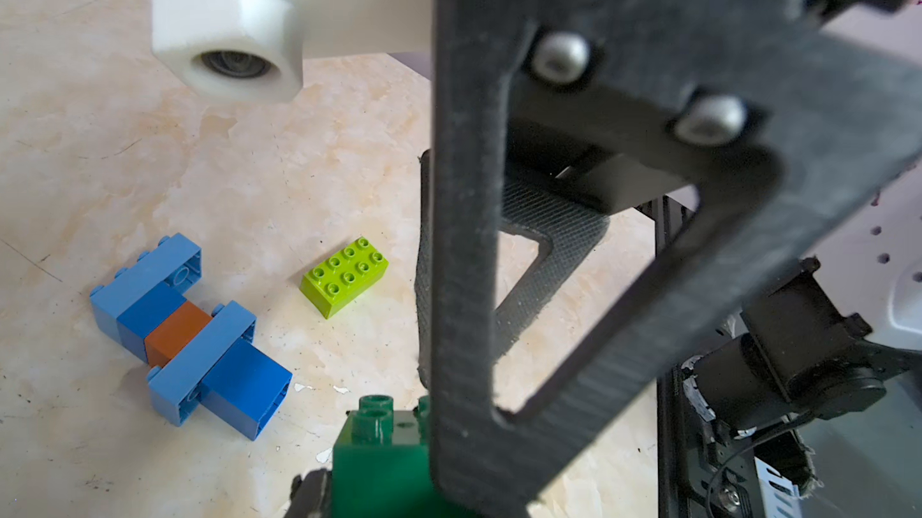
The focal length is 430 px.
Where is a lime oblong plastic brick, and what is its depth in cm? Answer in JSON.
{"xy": [345, 276], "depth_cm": 31.9}
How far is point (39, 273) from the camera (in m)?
0.266
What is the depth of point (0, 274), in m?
0.257
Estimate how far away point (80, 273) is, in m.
0.275
